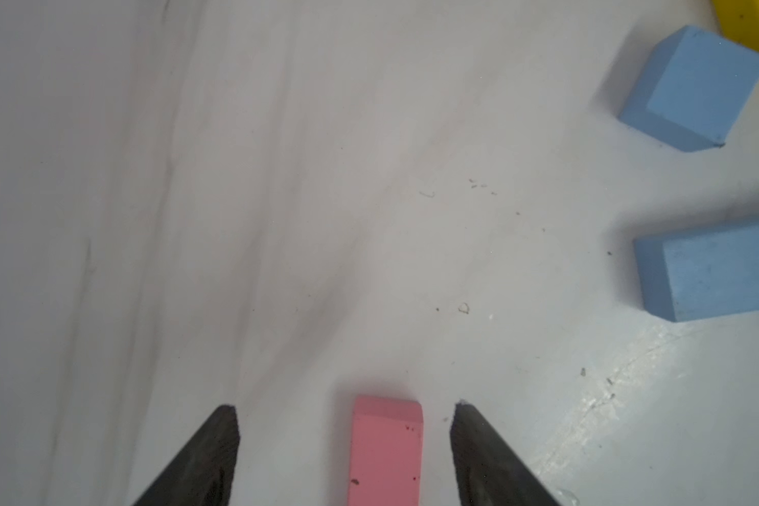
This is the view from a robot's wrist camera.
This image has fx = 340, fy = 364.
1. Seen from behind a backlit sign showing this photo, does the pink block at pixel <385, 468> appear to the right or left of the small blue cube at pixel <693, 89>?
right
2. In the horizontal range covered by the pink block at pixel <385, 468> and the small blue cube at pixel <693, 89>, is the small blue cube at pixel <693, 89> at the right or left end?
right
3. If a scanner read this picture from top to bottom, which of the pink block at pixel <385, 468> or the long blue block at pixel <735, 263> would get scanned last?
the pink block
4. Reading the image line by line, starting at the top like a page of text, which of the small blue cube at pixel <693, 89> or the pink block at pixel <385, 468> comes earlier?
the small blue cube
